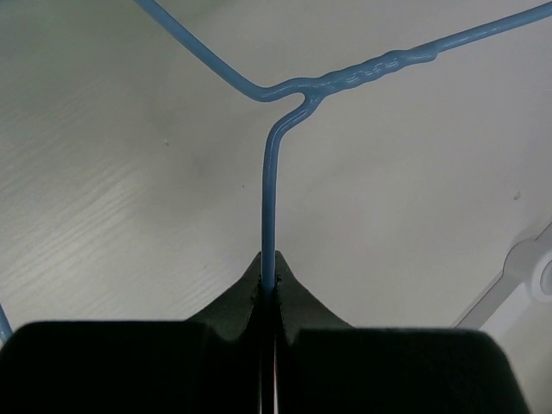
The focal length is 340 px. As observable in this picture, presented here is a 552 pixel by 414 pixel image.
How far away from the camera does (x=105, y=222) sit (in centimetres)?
20.7

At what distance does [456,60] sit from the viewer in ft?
0.932

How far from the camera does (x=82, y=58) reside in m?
0.193

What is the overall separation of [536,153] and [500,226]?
0.082m

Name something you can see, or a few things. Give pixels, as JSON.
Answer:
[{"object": "bare blue wire hanger", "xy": [345, 78]}]

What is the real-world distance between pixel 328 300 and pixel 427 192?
0.126m

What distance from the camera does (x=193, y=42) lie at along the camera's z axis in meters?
0.210

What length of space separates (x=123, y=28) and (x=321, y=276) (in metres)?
0.212

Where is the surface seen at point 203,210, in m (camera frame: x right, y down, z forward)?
(-0.048, 0.000, 0.226)

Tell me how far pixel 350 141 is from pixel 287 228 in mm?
83

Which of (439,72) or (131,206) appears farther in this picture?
(439,72)

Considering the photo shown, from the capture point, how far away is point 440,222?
29.7 centimetres

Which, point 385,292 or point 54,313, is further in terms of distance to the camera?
point 385,292

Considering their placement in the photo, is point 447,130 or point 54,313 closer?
point 54,313

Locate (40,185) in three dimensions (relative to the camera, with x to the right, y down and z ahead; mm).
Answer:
(-136, -14, 193)

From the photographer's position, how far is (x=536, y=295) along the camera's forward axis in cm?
31.5

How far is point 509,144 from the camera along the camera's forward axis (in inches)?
12.43

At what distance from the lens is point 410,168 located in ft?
0.919
